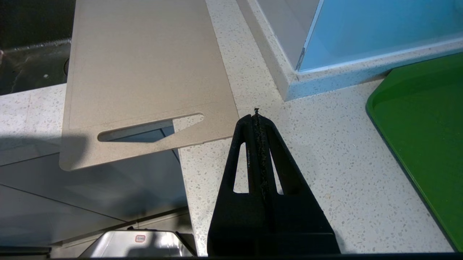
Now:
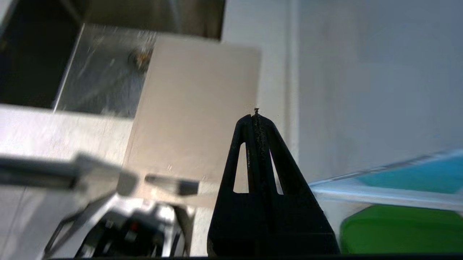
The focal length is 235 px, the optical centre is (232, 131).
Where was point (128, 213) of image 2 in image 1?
[123, 252]
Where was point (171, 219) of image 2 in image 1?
[175, 243]
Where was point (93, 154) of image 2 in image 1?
[18, 132]
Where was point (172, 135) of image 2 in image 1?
[120, 81]
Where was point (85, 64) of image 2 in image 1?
[13, 85]
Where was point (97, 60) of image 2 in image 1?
[28, 77]
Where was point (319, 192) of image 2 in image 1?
[323, 65]
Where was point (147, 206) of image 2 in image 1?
[143, 240]
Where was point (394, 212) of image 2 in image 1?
[418, 66]
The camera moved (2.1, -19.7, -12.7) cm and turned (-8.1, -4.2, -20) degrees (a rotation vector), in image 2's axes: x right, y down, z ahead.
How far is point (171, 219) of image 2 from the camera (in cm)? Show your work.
In image 1: (175, 243)
Lens distortion: small
With the camera's turn undone = (175, 243) rotated by (8.1, 4.2, 20) degrees = (168, 182)
Disparity in y = 182 - 219 = -37 px
Pixels from centre = 182 - 131 = 51 px
Depth = (focal length · move down - pixels from centre · move ahead) / disparity = (235 · (-19.7) - 51 · (-12.7)) / (-37) = (-4629.5 - (-647.7)) / (-37) = -3981.8 / (-37) = 107.6 cm
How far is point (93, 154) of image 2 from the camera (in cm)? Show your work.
In image 1: (18, 132)
Lens distortion: small
With the camera's turn undone = (18, 132) rotated by (8.1, 4.2, 20) degrees = (59, 32)
Disparity in y = 32 - 154 = -122 px
Pixels from centre = 32 - 131 = -99 px
Depth = (focal length · move down - pixels from centre · move ahead) / disparity = (235 · (-19.7) - (-99) · (-12.7)) / (-122) = (-4629.5 - 1257.3) / (-122) = -5886.8 / (-122) = 48.3 cm
